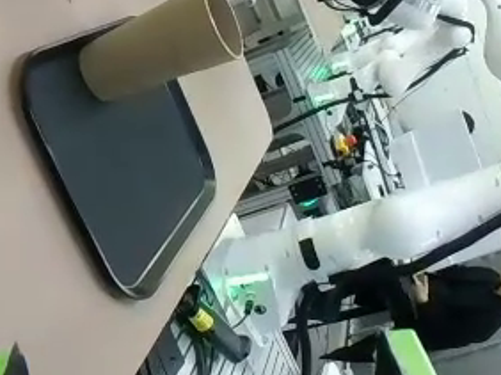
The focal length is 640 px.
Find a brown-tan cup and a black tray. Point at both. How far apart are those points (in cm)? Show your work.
Brown-tan cup: at (185, 38), depth ≈ 60.2 cm
Black tray: at (130, 162), depth ≈ 69.0 cm
Gap across the image ≈ 13.6 cm
Depth gap = 69.0 - 60.2 = 8.8 cm
Distance = sqrt(gap across the image^2 + depth gap^2) = sqrt(13.6^2 + 8.8^2) = 16.2 cm
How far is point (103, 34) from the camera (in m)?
0.657
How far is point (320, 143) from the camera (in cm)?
256.3
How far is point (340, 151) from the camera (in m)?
2.671
